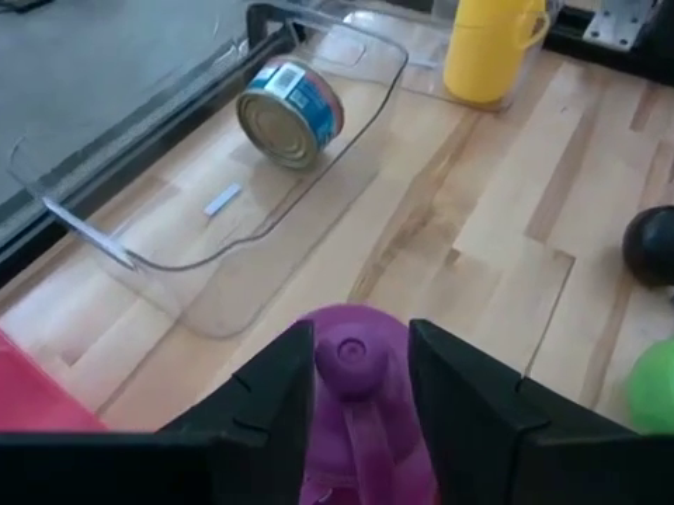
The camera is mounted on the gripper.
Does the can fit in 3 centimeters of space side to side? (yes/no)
no
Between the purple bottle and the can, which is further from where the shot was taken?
the can
